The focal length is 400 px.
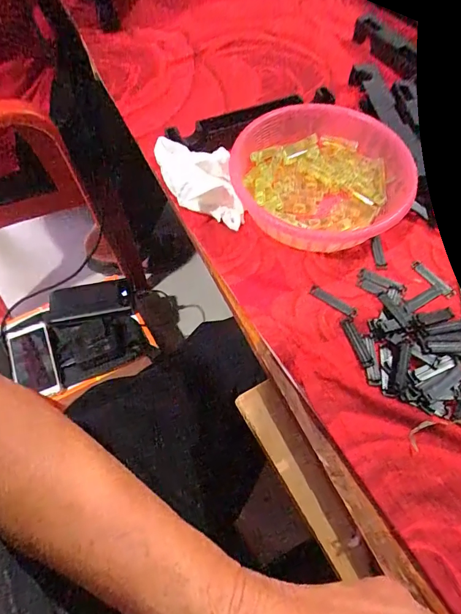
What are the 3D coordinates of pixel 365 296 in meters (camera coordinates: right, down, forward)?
(0.122, -0.010, 0.365)

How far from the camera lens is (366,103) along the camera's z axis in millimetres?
494

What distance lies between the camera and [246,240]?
394 mm

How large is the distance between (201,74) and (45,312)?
0.493 metres

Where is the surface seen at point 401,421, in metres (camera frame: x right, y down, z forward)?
(0.133, 0.089, 0.312)

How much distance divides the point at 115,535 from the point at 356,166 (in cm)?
38.9

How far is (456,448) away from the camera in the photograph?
0.302 m

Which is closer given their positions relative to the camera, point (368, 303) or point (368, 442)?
point (368, 442)

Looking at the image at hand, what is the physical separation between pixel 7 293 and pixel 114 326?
0.494 m

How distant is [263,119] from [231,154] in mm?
51

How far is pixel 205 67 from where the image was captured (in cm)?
51.3

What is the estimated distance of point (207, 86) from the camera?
0.525m

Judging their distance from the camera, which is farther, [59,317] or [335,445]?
[59,317]

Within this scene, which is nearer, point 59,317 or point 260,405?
point 260,405

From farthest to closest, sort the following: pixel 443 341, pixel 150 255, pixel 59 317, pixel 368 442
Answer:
pixel 150 255
pixel 59 317
pixel 443 341
pixel 368 442

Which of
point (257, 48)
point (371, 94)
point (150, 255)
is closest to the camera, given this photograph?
point (371, 94)

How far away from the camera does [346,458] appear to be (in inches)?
11.90

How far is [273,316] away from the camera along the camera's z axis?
35.4 cm

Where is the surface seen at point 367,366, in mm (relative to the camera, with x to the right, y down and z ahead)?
(114, 49, 334)

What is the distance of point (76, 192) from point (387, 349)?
0.540 m

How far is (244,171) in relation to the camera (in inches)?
15.83

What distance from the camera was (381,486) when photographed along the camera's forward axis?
292 millimetres

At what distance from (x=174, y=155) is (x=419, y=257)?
25.1 cm
